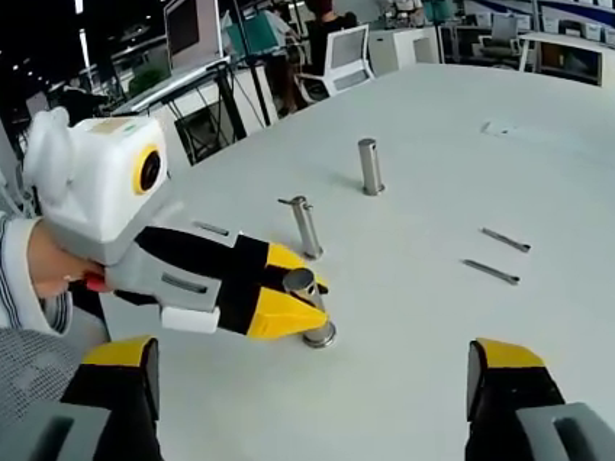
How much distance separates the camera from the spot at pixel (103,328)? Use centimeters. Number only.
27.5
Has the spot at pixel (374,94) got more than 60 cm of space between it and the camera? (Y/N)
Y
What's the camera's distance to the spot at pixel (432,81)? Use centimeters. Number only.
72.6
